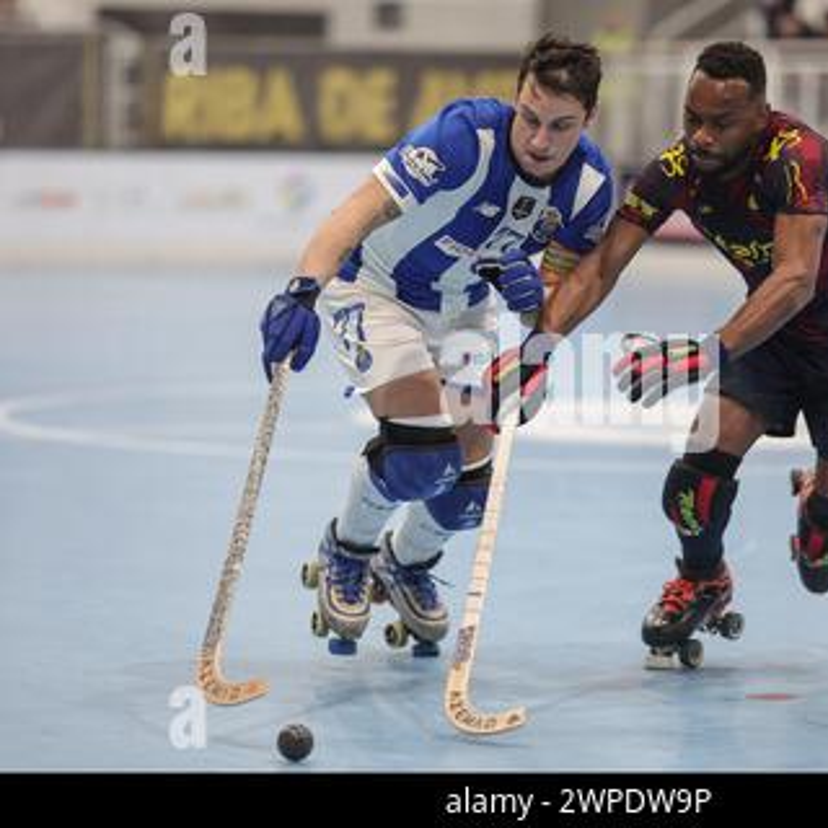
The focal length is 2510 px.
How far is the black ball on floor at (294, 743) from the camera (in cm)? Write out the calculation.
Edge pixels: (294, 723), (294, 763)
Physical size ≈ 8.6 cm
Size in pixels = 763 − 723 = 40 px
Distance = focal length × physical size / size in pixels = 2510 × 8.6 / 40 = 539.6 cm
